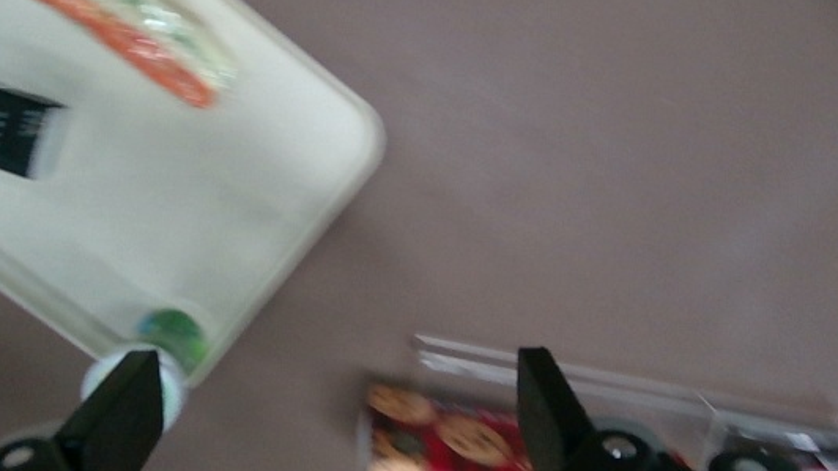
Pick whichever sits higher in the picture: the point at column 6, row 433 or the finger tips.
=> the finger tips
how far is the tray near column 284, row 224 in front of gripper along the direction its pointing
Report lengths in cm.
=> 28.5 cm
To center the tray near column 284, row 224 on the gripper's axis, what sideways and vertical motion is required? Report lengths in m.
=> left by 0.064 m, down by 0.041 m
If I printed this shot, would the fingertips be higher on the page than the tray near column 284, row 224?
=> no
